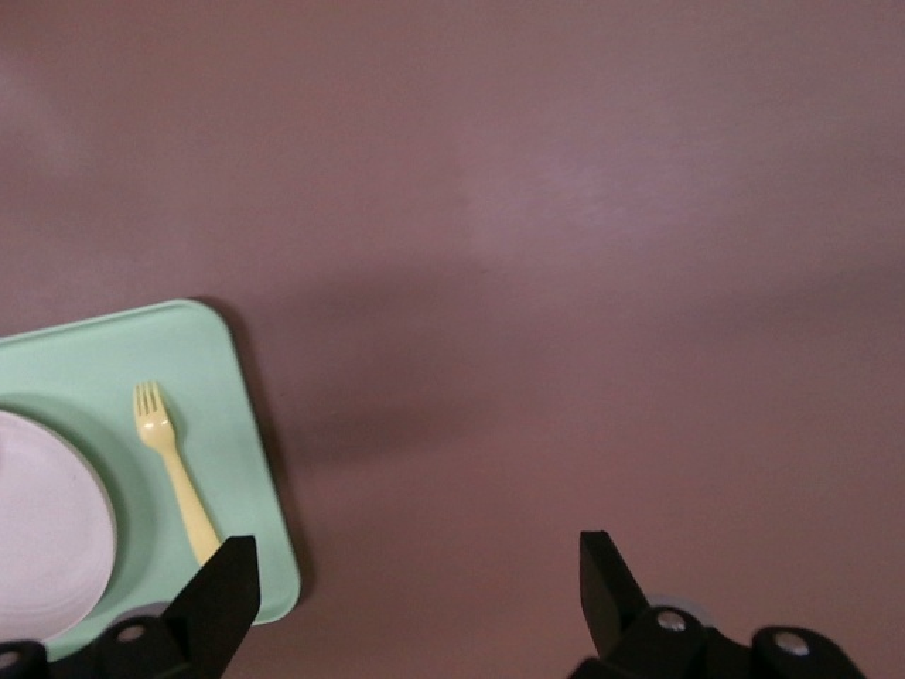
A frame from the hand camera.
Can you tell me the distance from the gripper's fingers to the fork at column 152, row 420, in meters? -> 0.333 meters.
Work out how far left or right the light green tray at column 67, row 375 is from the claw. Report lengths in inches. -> 11.1 inches to the left.
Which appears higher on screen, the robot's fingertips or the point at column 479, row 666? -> The robot's fingertips.
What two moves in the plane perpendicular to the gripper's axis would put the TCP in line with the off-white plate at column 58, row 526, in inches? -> 12.0 inches to the left; 4.7 inches down.
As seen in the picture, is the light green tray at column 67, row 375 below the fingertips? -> No.
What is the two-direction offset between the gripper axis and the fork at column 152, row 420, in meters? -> 0.218 meters to the left; 0.029 meters down.
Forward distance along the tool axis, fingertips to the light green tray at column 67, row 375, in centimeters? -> 25.4 centimeters.
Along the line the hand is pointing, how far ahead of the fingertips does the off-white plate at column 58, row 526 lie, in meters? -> 0.260 meters.
